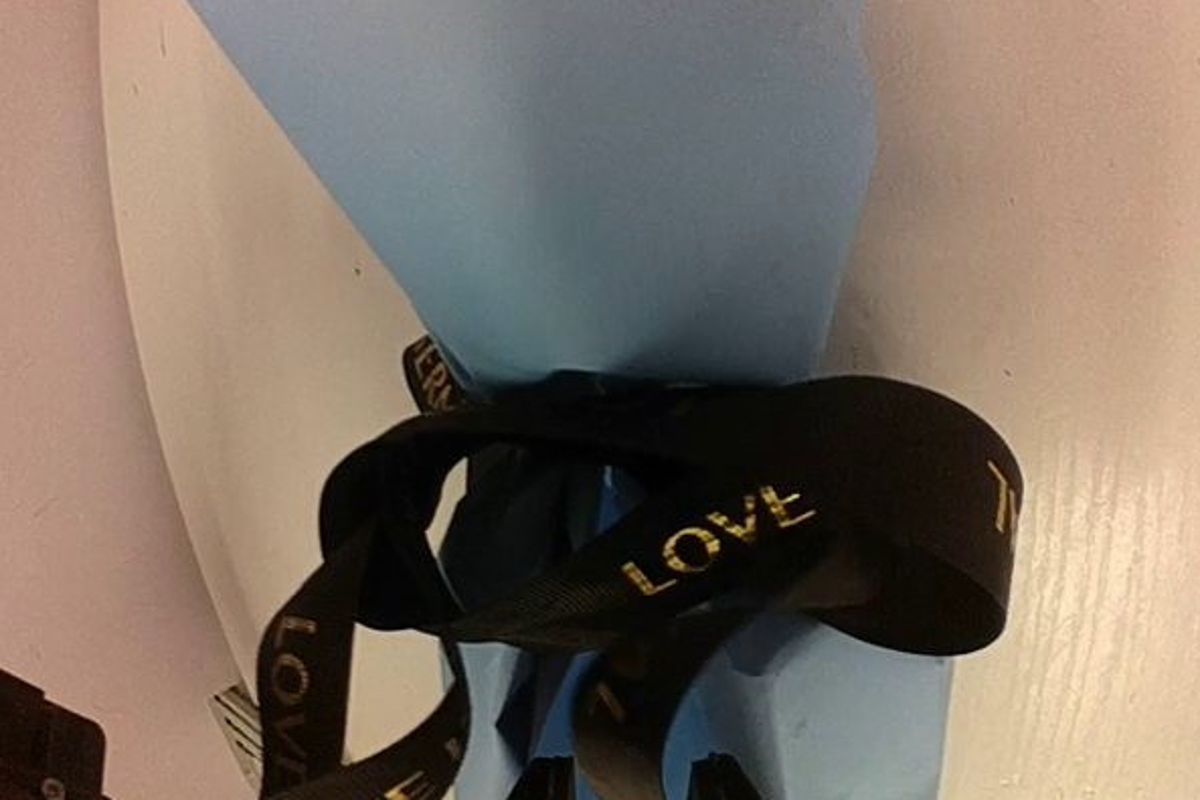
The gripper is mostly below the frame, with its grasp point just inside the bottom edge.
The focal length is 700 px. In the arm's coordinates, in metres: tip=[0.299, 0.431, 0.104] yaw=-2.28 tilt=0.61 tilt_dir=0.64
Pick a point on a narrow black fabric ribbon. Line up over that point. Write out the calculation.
Narrow black fabric ribbon: pixel (852, 503)
Going straight down, the gripper lands at: (740, 674)
Offset right in the image ≈ 0.018 m
Offset up in the image ≈ 0.042 m
Image right, in the arm's axes = (cos(yaw), sin(yaw)) = (cos(-2.28), sin(-2.28)) = (-0.651, -0.759)
Image up, in the arm's axes = (-sin(yaw), cos(yaw)) = (0.759, -0.651)
Move = offset right * image right + offset up * image up = 0.018 * (-0.651, -0.759) + 0.042 * (0.759, -0.651) = (0.020, -0.041) m
New position = tip + move = (0.299, 0.431) + (0.020, -0.041) = (0.319, 0.390) m
Length of the move = sqrt(0.020^2 + (-0.041)^2) = 0.046 m
Lined up already (within 0.02 m)? 0.046 >= 0.02, so no
